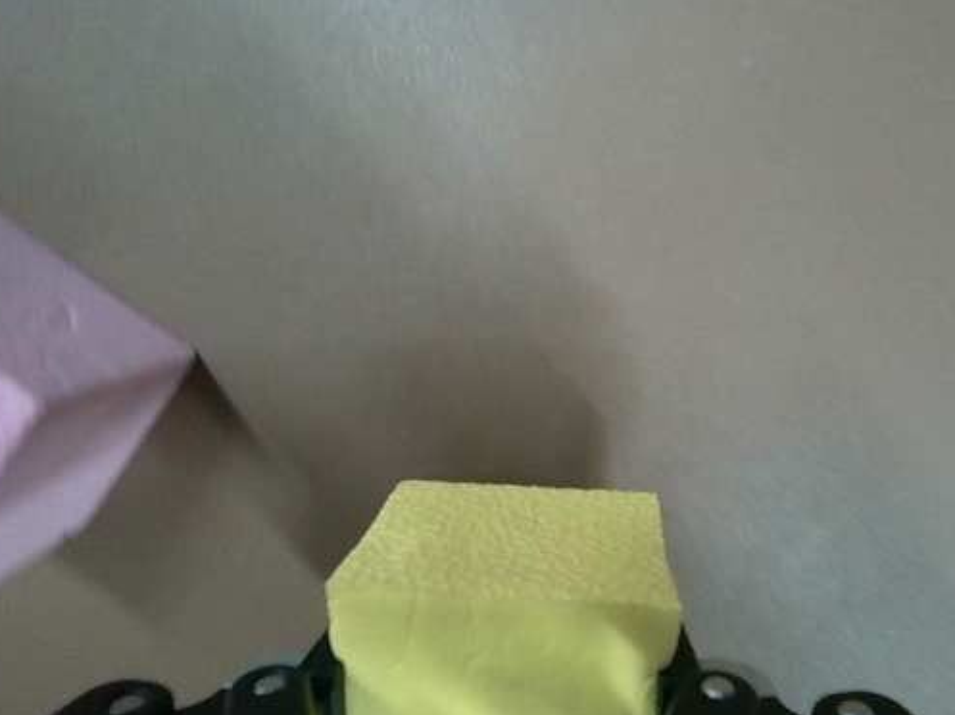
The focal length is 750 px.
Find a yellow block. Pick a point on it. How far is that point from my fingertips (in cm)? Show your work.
Where the fingertips would meet: at (514, 643), depth ≈ 16.4 cm
Yellow block: at (506, 614), depth ≈ 11.6 cm
Forward = object depth - fingertip depth = 11.6 - 16.4 = -4.8 cm
Right of the fingertips ≈ 0.2 cm
Down from the fingertips ≈ -2.3 cm
Distance = √(forward² + right² + down²) = √((-4.8)² + 0.2² + (-2.3)²) = 5.3 cm
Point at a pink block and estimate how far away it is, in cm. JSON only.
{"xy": [58, 377], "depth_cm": 14.1}
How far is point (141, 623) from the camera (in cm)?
20.6
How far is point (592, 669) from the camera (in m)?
0.12
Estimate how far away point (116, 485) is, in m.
0.20
